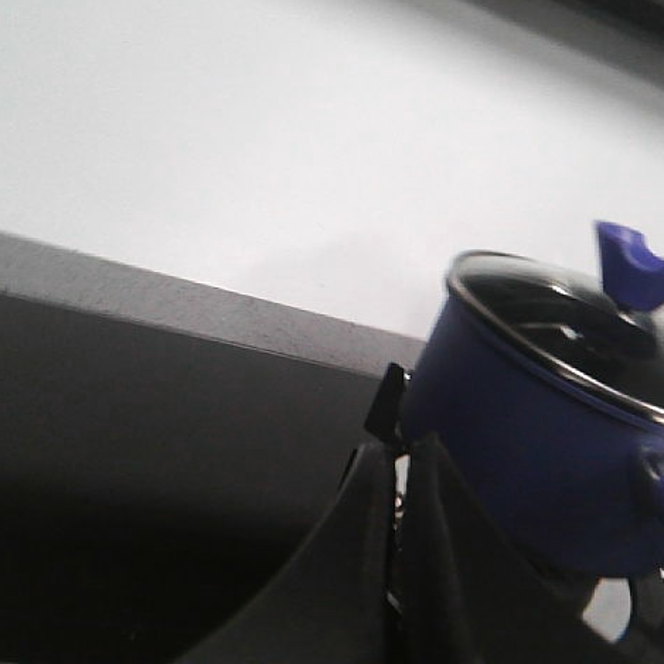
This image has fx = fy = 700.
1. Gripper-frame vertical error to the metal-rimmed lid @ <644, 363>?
Go 6.3 cm down.
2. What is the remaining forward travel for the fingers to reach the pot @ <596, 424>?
13.9 cm ahead.
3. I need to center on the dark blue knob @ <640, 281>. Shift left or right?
Right, no doubt.
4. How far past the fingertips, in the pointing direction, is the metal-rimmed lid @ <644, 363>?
17.8 cm more.
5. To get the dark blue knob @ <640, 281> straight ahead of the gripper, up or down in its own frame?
It's down in the gripper's frame.
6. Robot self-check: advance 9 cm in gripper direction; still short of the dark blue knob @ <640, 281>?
yep
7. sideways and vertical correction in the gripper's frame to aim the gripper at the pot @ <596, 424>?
Go 7.7 cm right and 7.0 cm down.
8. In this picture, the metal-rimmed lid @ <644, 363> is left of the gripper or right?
I'm going with right.
